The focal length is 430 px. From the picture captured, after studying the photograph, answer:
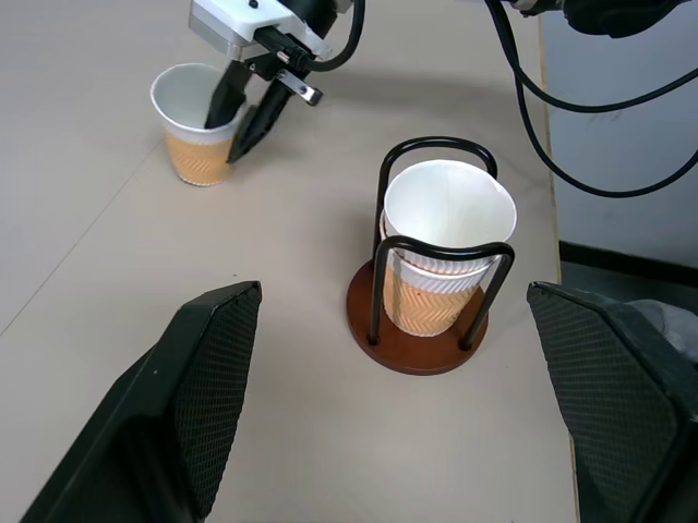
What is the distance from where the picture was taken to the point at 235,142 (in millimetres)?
364

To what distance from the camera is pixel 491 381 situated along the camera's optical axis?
30.1cm

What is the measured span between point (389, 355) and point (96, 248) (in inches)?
10.58

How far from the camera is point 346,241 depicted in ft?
1.21

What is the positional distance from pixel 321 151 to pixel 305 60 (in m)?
0.13

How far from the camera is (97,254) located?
0.37 metres

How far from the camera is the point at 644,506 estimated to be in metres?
0.07

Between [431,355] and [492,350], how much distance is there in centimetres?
5.0

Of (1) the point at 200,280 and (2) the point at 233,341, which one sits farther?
(1) the point at 200,280

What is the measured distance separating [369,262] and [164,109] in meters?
0.22

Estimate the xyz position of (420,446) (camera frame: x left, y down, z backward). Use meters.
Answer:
(-0.046, 0.119, -0.278)

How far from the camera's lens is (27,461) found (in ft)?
0.90

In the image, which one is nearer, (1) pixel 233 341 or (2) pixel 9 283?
(1) pixel 233 341

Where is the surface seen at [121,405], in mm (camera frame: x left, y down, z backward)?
(32, 20, -60)

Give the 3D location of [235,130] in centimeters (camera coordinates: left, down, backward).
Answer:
(9.6, -11.2, -35.8)

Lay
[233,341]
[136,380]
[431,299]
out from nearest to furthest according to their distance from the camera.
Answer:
[136,380]
[233,341]
[431,299]

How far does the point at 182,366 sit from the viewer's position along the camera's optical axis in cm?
6.4

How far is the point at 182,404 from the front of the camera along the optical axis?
0.205 feet

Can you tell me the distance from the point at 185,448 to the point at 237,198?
1.163ft

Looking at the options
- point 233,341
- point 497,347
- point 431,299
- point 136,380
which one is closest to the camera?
point 136,380

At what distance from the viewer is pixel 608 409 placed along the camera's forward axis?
72 millimetres

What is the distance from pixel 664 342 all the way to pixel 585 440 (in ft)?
0.08

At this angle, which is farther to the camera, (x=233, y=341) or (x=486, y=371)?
(x=486, y=371)
